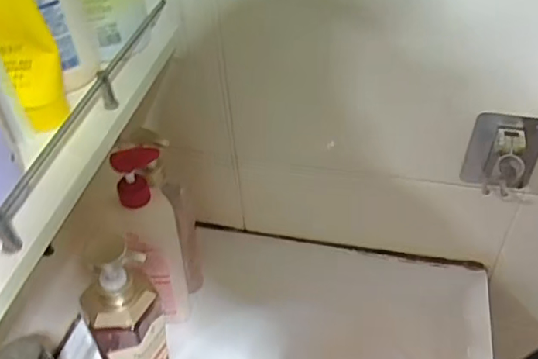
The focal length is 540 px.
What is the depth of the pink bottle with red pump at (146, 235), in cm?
59.5
